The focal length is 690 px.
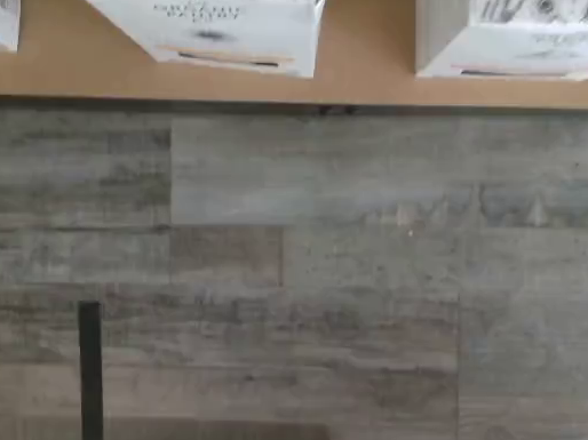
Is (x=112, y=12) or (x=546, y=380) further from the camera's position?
(x=546, y=380)

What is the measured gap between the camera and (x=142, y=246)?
593 mm

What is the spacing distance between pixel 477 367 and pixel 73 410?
35.0 centimetres

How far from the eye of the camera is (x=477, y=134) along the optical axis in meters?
0.58

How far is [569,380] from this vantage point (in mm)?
586

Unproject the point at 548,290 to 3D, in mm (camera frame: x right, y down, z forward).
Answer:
(212, 59, 585)

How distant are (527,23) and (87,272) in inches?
16.30

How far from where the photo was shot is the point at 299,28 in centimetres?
37.5

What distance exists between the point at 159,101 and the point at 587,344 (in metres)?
0.41

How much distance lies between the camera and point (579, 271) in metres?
0.58

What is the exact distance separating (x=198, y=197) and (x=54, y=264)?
0.455ft

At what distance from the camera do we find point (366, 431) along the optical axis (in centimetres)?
59.2

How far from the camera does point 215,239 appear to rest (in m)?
0.59

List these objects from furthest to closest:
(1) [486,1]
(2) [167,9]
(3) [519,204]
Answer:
(3) [519,204] → (2) [167,9] → (1) [486,1]

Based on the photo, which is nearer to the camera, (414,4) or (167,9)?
(167,9)

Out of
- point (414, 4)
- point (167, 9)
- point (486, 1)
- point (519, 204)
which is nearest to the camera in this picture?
point (486, 1)

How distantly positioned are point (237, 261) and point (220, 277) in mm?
20

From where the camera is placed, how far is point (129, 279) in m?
0.59

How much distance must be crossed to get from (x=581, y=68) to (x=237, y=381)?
0.36 meters

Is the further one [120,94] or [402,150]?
[402,150]

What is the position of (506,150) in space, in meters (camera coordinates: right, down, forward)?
(0.177, -0.058, 0.584)

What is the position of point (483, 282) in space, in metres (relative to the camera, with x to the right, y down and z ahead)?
(0.159, 0.053, 0.586)

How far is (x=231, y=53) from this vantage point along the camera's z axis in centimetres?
44.8
